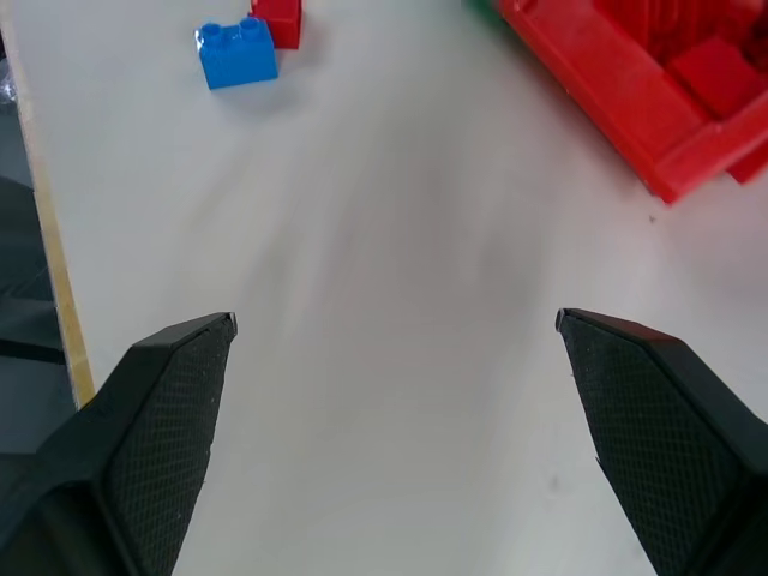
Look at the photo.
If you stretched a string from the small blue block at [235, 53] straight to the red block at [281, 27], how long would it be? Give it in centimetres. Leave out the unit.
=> 2.9
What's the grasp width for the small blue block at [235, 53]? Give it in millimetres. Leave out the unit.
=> 31
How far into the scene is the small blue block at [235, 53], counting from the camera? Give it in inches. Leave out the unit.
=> 7.8
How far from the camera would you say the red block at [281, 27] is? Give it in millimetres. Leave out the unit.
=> 213
